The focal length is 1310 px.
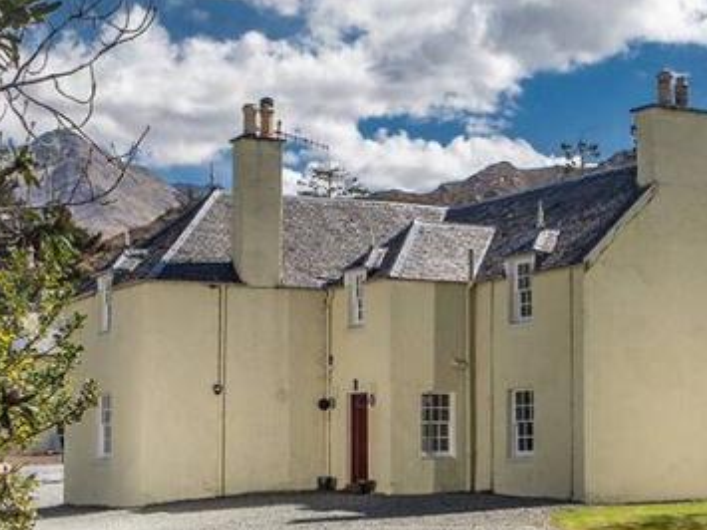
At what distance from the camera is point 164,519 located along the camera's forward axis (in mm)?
26319

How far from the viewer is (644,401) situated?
27613 millimetres

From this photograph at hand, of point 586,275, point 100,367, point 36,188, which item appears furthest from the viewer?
point 100,367

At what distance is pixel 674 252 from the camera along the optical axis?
28.1 meters

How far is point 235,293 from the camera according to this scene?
31065 millimetres

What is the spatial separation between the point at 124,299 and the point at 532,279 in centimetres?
946

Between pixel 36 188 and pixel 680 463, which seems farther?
pixel 680 463

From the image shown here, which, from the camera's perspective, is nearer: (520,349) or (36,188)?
(36,188)

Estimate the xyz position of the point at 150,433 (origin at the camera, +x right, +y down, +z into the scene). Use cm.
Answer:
(-452, 380, 3003)

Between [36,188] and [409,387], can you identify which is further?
[409,387]

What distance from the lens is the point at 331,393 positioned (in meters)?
31.7

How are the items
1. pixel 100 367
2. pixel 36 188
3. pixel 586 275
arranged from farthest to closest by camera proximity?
pixel 100 367 > pixel 586 275 > pixel 36 188

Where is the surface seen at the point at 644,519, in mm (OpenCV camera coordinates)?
(5385, 4716, 23712)

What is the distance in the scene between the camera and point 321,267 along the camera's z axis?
3246 centimetres

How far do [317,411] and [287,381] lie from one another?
110 centimetres

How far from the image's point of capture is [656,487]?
2754 centimetres

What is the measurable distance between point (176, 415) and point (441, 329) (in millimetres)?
6338

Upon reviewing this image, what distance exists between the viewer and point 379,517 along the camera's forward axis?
80.8 feet

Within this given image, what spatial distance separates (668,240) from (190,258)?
11.2m

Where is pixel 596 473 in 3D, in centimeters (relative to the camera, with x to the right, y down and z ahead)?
(509, 437, 2695)

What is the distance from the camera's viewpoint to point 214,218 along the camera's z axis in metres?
33.2

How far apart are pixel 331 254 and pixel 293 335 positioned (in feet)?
8.56

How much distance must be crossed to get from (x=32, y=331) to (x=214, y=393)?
70.7 feet
